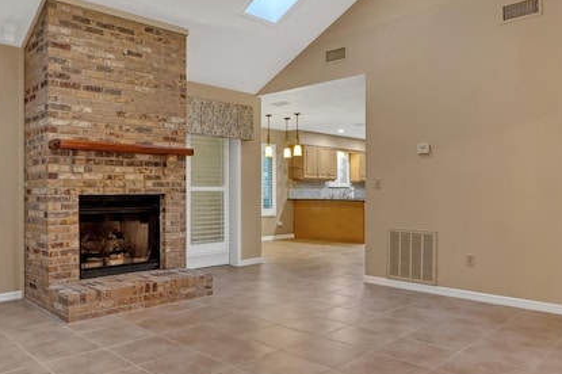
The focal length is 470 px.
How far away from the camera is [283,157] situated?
432 inches

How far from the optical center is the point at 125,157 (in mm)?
4781

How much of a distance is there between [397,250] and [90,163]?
142 inches

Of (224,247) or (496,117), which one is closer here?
(496,117)

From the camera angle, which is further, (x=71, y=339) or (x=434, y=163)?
(x=434, y=163)

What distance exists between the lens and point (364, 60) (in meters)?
5.85

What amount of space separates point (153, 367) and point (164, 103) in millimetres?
3024

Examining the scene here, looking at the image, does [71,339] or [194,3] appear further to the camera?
[194,3]

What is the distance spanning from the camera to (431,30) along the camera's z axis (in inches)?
211

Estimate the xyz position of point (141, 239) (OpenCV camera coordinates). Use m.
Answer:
(-1.60, 0.59, 5.22)

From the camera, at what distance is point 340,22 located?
6.04 meters

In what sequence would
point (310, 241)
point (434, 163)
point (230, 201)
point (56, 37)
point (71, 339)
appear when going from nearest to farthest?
1. point (71, 339)
2. point (56, 37)
3. point (434, 163)
4. point (230, 201)
5. point (310, 241)

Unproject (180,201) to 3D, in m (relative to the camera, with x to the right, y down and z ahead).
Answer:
(-1.17, 0.16, 5.34)

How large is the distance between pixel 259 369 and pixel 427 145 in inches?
132

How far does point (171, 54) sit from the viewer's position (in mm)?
5185

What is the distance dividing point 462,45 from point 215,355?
4.05 metres

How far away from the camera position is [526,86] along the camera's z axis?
185 inches

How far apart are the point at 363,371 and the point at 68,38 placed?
386 cm

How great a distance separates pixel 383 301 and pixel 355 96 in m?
3.38

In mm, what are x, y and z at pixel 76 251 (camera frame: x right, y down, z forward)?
(-1996, 626, 4415)

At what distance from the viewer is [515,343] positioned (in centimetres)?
370

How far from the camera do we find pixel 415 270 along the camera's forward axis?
217 inches

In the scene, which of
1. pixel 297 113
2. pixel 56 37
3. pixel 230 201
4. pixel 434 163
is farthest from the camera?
pixel 297 113
